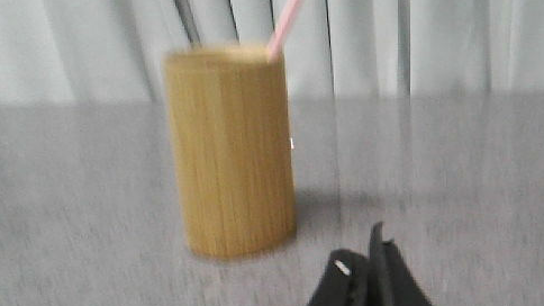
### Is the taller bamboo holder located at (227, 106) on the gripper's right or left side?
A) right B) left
B) left

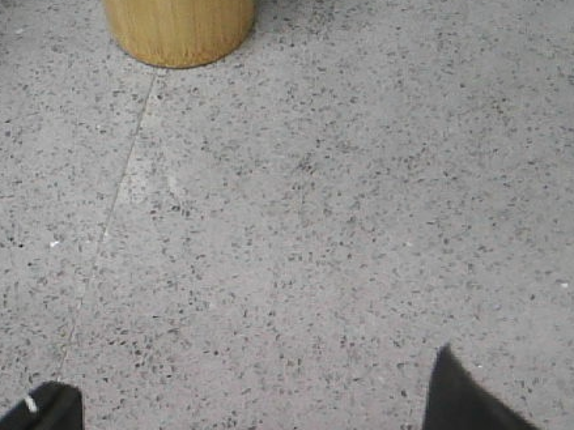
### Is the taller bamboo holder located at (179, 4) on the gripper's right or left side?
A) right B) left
B) left

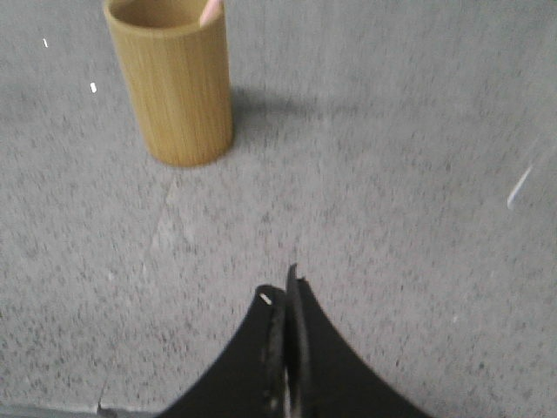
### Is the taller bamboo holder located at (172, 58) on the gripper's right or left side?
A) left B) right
A) left

